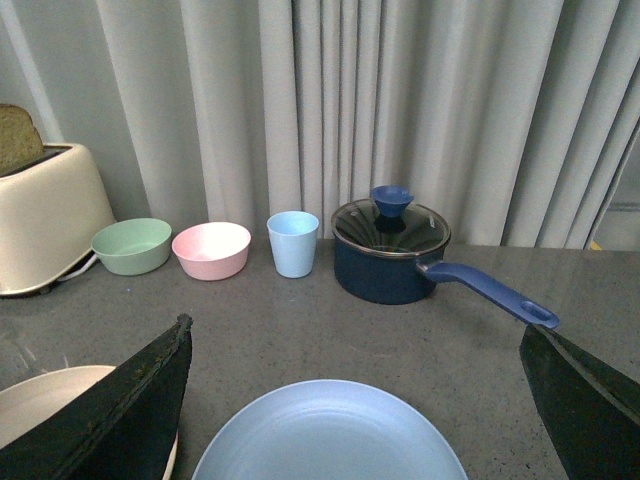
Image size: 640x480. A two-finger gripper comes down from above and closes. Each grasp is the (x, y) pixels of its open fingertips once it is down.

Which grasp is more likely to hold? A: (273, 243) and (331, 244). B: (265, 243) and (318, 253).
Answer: B

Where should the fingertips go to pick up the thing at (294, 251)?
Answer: [[264, 250], [323, 248]]

